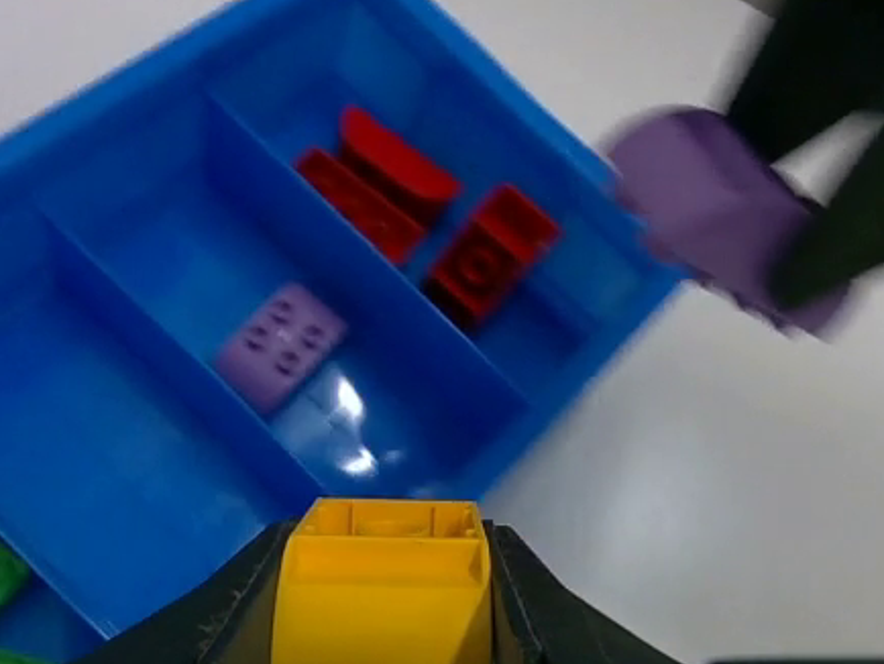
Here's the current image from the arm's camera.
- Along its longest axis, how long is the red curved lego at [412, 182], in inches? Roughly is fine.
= 2
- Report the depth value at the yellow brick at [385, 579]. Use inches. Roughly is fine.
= 5
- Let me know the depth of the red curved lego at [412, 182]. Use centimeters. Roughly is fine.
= 35
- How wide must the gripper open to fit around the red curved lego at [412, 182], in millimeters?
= 24
